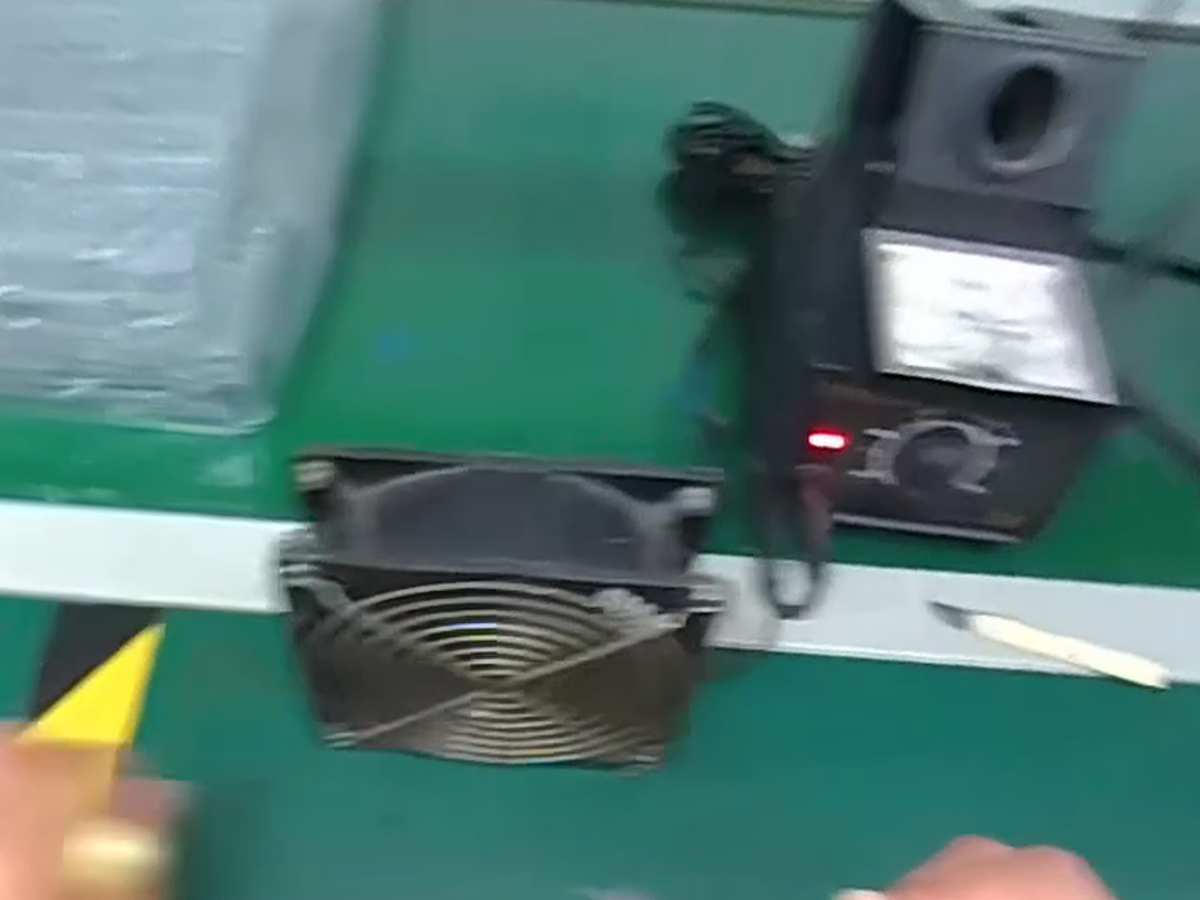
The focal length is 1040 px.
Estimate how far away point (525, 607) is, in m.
0.295
